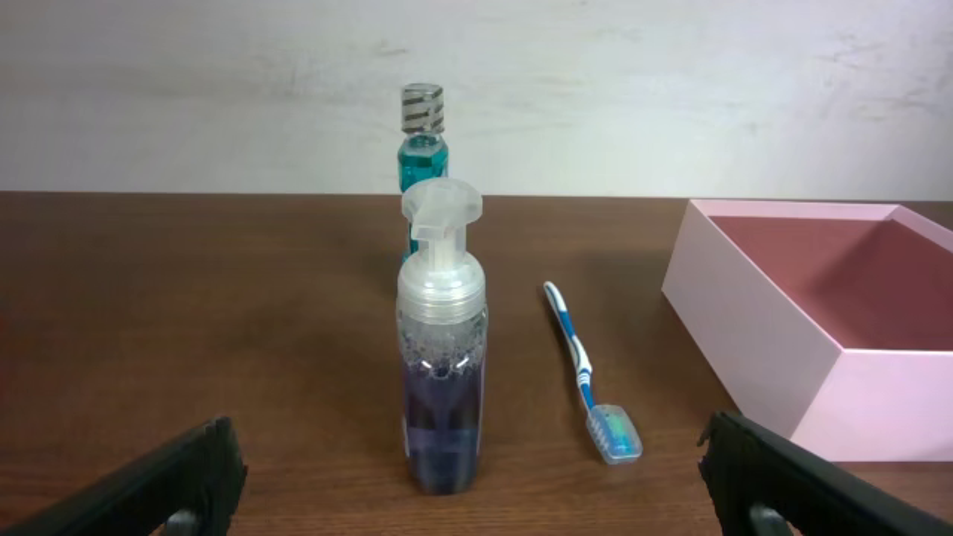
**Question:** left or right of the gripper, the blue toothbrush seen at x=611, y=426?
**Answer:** right

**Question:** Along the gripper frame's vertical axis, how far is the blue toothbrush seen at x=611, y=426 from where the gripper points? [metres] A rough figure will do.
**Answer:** 0.15 m down

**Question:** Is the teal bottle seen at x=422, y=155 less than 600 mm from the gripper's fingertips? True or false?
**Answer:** true

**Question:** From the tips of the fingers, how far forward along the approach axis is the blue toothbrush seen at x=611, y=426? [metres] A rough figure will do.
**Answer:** 0.15 m

